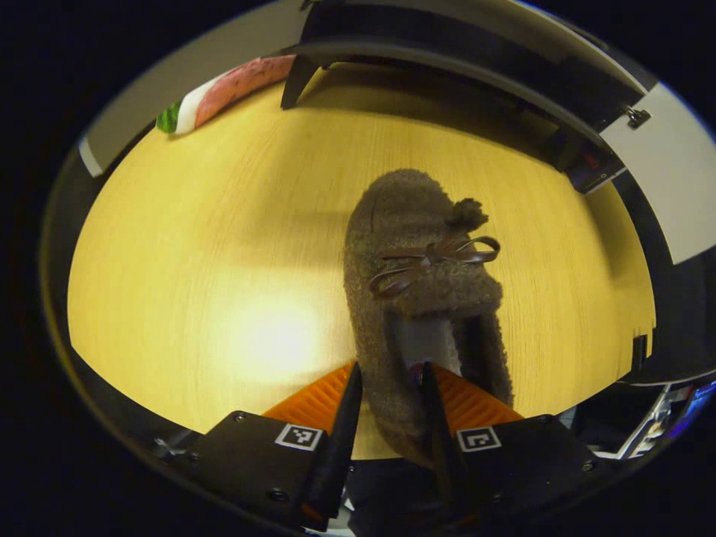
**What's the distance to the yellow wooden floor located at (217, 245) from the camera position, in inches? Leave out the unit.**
8.1

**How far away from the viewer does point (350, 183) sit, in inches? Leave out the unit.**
9.4

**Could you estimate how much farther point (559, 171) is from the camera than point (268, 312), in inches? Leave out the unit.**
4.5

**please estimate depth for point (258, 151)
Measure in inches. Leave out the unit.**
9.9

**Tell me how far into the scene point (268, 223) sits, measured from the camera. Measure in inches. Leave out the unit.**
8.5

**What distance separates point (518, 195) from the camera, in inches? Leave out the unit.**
10.1

